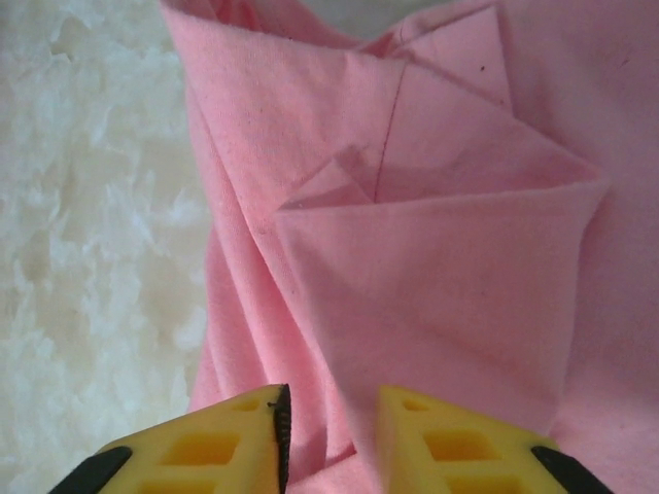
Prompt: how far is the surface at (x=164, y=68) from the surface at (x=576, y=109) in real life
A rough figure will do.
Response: ~0.19 m

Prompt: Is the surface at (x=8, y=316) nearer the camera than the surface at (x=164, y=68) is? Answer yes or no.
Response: no

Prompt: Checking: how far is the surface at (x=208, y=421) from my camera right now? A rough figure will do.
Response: ~0.07 m

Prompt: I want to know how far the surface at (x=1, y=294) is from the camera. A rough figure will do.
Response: ~0.29 m

